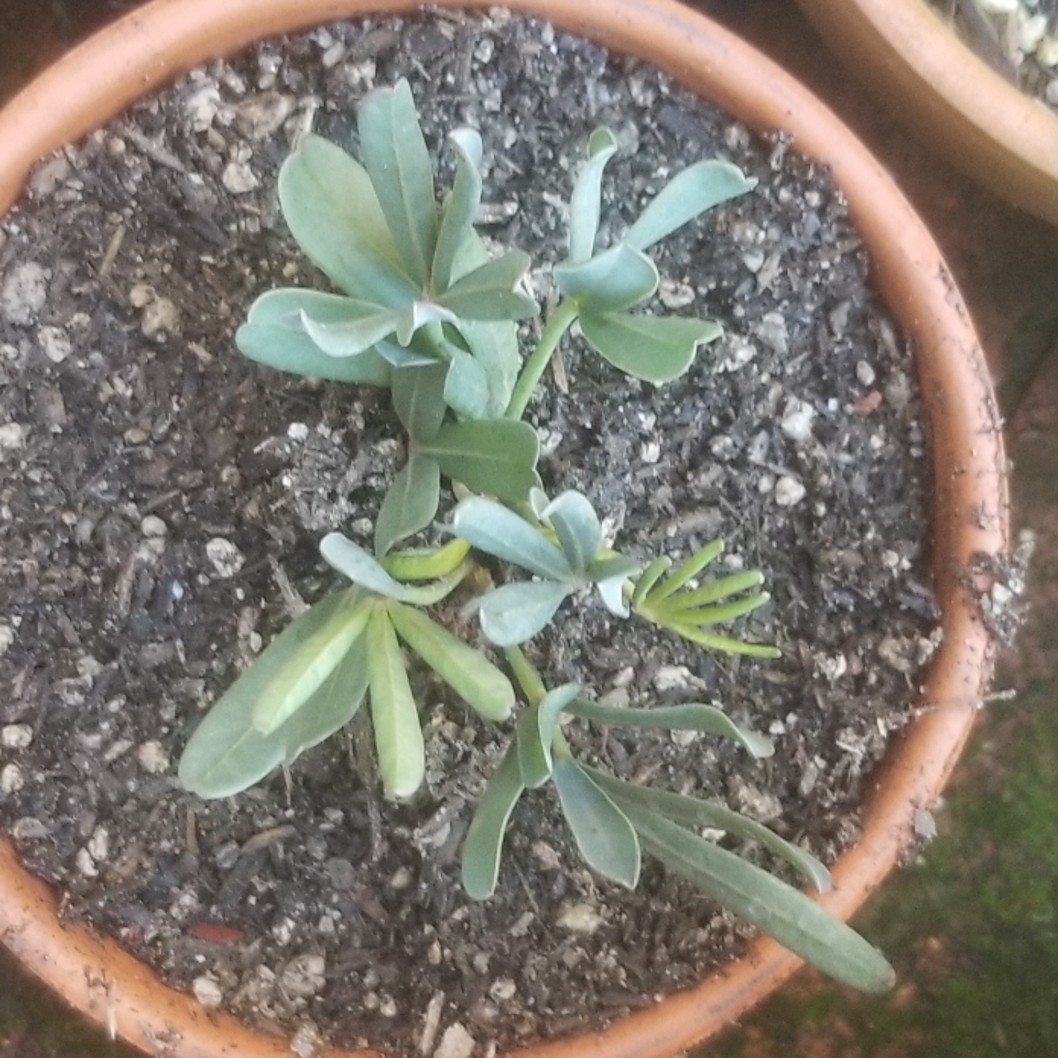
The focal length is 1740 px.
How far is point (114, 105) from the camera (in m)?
0.37
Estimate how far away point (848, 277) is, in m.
0.38
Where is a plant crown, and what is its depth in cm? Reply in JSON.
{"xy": [496, 519], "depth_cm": 29.3}
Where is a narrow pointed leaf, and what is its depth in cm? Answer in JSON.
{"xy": [765, 902], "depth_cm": 30.5}
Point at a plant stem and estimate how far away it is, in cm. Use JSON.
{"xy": [541, 357], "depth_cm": 32.3}
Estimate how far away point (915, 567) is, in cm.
38.0
